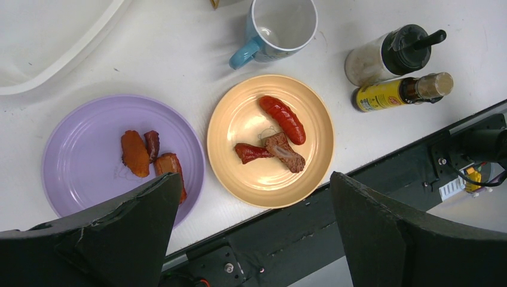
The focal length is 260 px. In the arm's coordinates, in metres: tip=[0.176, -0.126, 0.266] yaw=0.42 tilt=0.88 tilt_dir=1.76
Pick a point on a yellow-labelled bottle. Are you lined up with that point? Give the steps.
Yellow-labelled bottle: at (407, 91)
Where the gripper would land if lowered straight down: (214, 155)
Gap right in the image ≈ 0.242 m
Gap up in the image ≈ 0.086 m
Image right, in the arm's axes = (cos(yaw), sin(yaw)) = (cos(0.42), sin(0.42)) = (0.913, 0.408)
Image up, in the arm's axes = (-sin(yaw), cos(yaw)) = (-0.408, 0.913)
Move = gap right × image right + gap up × image up = 0.242 × (0.913, 0.408) + 0.086 × (-0.408, 0.913) = (0.186, 0.177) m
New position = tip + move = (0.176, -0.126) + (0.186, 0.177) = (0.362, 0.051) m
Length of the move = √(0.186² + 0.177²) = 0.257 m
Lined up (within 0.02 m)? 0.257 ≥ 0.02, so no
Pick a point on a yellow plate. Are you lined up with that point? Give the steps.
Yellow plate: at (259, 182)
Where the gripper would land if lowered straight down: (214, 155)
Gap right in the image ≈ 0.071 m
Gap up in the image ≈ -0.044 m
Image right, in the arm's axes = (cos(yaw), sin(yaw)) = (cos(0.42), sin(0.42)) = (0.913, 0.408)
Image up, in the arm's axes = (-sin(yaw), cos(yaw)) = (-0.408, 0.913)
Move = gap right × image right + gap up × image up = 0.071 × (0.913, 0.408) + (-0.044) × (-0.408, 0.913) = (0.083, -0.011) m
New position = tip + move = (0.176, -0.126) + (0.083, -0.011) = (0.259, -0.137) m
Length of the move = √(0.083² + (-0.011)²) = 0.084 m
Lined up (within 0.02 m)? 0.084 ≥ 0.02, so no
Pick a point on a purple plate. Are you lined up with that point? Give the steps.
Purple plate: at (86, 176)
Where the gripper would land if lowered straight down: (214, 155)
Gap right in the image ≈ -0.167 m
Gap up in the image ≈ -0.028 m
Image right, in the arm's axes = (cos(yaw), sin(yaw)) = (cos(0.42), sin(0.42)) = (0.913, 0.408)
Image up, in the arm's axes = (-sin(yaw), cos(yaw)) = (-0.408, 0.913)
Move = gap right × image right + gap up × image up = -0.167 × (0.913, 0.408) + (-0.028) × (-0.408, 0.913) = (-0.141, -0.094) m
New position = tip + move = (0.176, -0.126) + (-0.141, -0.094) = (0.035, -0.220) m
Length of the move = √((-0.141)² + (-0.094)²) = 0.169 m
Lined up (within 0.02 m)? 0.169 ≥ 0.02, so no
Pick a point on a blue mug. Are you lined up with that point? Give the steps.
Blue mug: at (282, 20)
Where the gripper would land if lowered straight down: (214, 155)
Gap right in the image ≈ 0.092 m
Gap up in the image ≈ 0.188 m
Image right, in the arm's axes = (cos(yaw), sin(yaw)) = (cos(0.42), sin(0.42)) = (0.913, 0.408)
Image up, in the arm's axes = (-sin(yaw), cos(yaw)) = (-0.408, 0.913)
Move = gap right × image right + gap up × image up = 0.092 × (0.913, 0.408) + 0.188 × (-0.408, 0.913) = (0.007, 0.209) m
New position = tip + move = (0.176, -0.126) + (0.007, 0.209) = (0.183, 0.083) m
Length of the move = √(0.007² + 0.209²) = 0.209 m
Lined up (within 0.02 m)? 0.209 ≥ 0.02, so no
